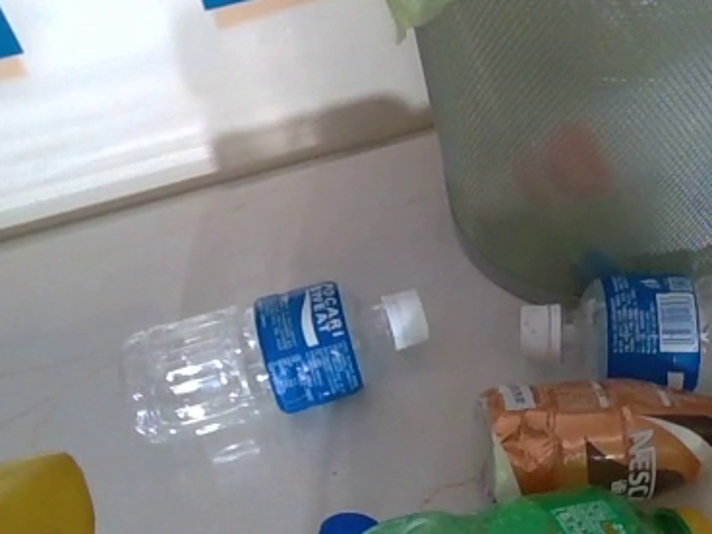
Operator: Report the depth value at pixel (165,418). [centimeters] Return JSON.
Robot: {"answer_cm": 40.8}
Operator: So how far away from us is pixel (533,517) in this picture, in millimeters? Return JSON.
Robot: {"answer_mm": 289}
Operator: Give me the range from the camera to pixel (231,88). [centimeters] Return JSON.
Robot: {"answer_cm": 57.9}
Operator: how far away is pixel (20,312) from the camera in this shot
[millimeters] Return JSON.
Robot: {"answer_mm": 539}
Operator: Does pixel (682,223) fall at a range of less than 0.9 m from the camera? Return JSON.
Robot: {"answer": true}
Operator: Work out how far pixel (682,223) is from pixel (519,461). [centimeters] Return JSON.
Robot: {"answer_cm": 15.5}
